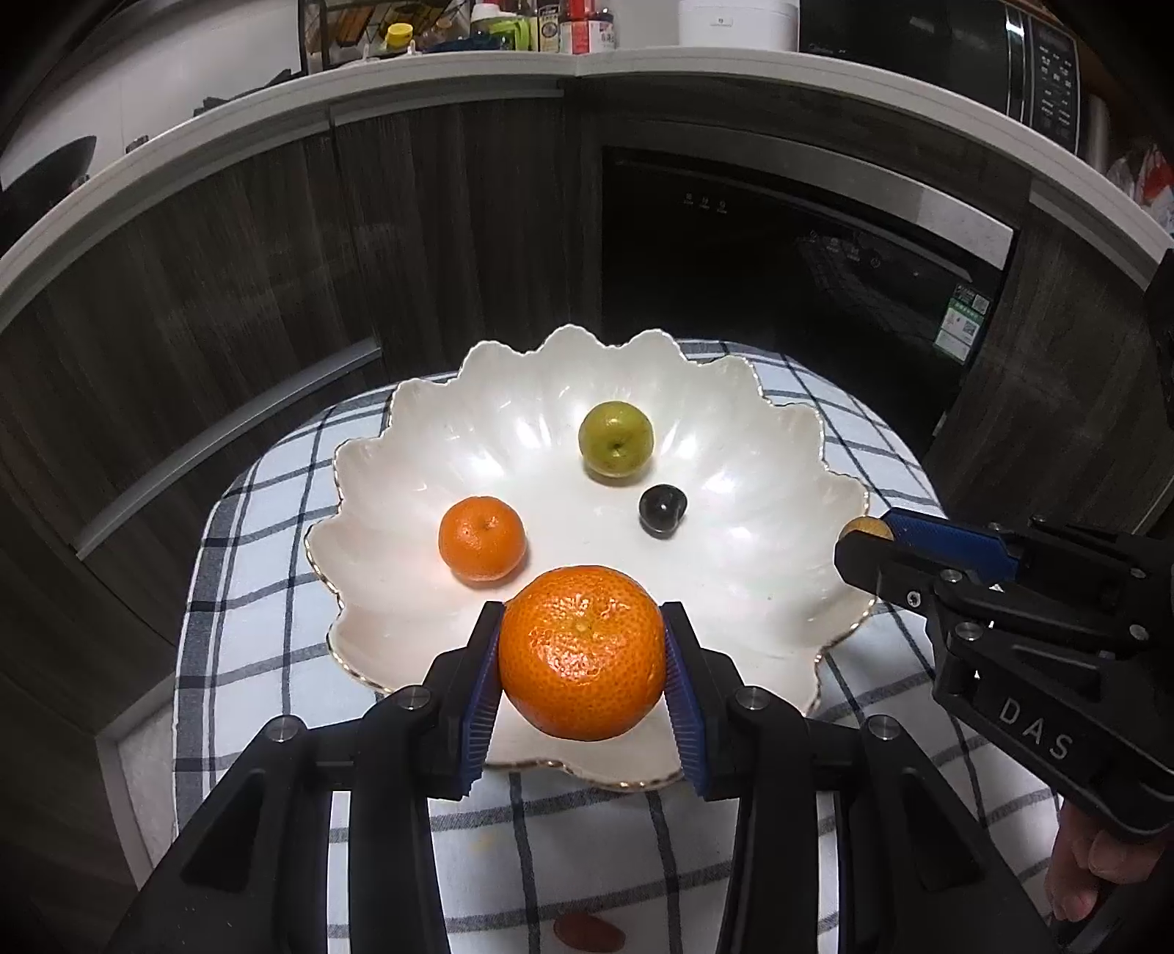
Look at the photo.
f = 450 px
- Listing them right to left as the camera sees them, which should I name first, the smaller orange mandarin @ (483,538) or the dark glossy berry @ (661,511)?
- the dark glossy berry
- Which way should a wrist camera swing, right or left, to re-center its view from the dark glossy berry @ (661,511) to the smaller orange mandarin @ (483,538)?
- left
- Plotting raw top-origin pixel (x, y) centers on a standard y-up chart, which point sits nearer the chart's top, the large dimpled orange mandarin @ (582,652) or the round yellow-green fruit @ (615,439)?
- the large dimpled orange mandarin
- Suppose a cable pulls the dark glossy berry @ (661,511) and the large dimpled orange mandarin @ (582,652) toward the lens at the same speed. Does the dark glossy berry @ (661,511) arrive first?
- no
